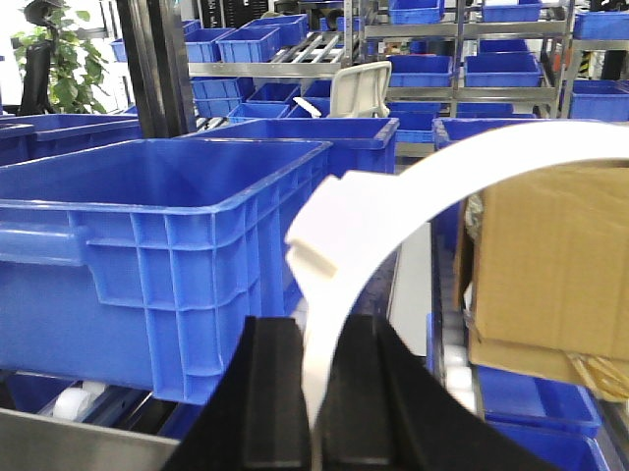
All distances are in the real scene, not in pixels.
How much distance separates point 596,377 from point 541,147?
38.9 cm

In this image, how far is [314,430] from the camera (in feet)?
0.272

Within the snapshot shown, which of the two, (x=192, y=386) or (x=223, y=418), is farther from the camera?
(x=192, y=386)

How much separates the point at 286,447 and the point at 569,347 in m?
0.412

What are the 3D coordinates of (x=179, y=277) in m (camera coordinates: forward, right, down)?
(0.365, -0.100, 0.044)

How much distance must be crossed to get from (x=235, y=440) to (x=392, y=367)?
32mm

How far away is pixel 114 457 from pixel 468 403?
279 millimetres

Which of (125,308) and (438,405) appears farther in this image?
(125,308)

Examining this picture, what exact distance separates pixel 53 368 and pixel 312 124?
2.907ft

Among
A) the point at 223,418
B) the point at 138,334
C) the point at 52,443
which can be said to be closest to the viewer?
the point at 223,418

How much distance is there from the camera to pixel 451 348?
487mm

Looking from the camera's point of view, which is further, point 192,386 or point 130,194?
point 130,194

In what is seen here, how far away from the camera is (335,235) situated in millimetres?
103

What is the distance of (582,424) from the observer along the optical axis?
89.3cm

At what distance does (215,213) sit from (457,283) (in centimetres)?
24.8

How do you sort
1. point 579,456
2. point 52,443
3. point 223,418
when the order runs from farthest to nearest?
point 579,456 > point 52,443 > point 223,418

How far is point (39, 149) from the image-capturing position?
2.788 feet

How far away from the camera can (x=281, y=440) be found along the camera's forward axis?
0.074 metres

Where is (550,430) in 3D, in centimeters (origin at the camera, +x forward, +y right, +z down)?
(87.7, 43.0, 38.1)

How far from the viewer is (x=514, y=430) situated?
881 millimetres

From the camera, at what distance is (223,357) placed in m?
0.387

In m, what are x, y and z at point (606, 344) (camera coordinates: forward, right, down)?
(0.400, 0.242, 0.103)

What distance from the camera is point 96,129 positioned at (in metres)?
0.991
